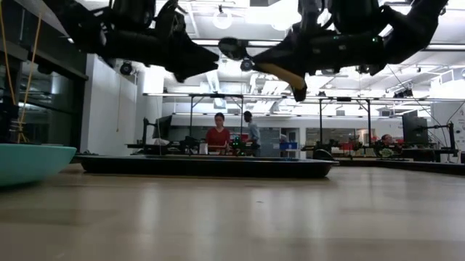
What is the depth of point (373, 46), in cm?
37.7
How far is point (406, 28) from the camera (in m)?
0.362
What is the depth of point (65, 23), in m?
0.407
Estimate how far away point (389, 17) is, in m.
0.367
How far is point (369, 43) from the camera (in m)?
0.376
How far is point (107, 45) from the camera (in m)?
0.438
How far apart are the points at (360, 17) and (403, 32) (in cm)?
6.7
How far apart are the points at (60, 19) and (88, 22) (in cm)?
4.4
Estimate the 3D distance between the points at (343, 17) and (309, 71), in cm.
10.4
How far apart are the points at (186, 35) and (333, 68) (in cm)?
26.4
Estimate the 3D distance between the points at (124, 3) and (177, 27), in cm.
10.3
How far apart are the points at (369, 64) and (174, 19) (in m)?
0.334
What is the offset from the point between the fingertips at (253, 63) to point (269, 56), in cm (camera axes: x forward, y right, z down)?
-1.8, 2.5, -0.7
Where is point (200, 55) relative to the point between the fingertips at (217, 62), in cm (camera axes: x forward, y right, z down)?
-3.1, -3.0, -0.5
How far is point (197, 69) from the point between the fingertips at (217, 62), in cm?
4.7
